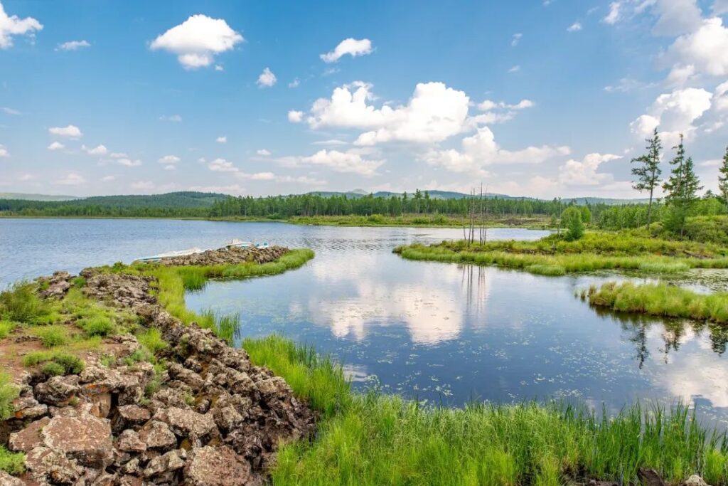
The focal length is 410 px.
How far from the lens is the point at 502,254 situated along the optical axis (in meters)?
48.6

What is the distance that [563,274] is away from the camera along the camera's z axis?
39.6 m

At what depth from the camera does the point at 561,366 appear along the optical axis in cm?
1577

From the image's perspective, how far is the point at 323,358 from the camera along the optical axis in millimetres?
15281

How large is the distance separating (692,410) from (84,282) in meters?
27.5

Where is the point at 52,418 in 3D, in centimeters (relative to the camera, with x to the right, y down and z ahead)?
(-547, 307, 721)

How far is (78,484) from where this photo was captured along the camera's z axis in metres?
6.16

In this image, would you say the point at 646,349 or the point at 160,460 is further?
the point at 646,349

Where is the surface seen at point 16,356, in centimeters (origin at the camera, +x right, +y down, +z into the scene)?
(-775, 254, 917)

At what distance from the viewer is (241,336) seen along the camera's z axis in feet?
62.2

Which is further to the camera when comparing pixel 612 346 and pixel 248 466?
pixel 612 346

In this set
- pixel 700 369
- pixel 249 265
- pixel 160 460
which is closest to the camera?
pixel 160 460

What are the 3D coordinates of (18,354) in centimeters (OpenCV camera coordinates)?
(-782, 252, 930)

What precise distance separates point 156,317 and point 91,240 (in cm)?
6998

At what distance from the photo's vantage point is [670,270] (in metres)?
38.8

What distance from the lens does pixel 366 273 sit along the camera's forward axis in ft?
130

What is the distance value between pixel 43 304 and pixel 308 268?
98.3ft

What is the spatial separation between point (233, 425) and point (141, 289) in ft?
56.8

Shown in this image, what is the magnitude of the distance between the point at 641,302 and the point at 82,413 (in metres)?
27.7

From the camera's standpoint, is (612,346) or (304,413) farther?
(612,346)

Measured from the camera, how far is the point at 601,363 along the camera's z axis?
1616 centimetres

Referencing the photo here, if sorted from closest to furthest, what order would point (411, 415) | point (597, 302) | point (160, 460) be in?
point (160, 460) → point (411, 415) → point (597, 302)

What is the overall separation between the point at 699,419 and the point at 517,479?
282 inches
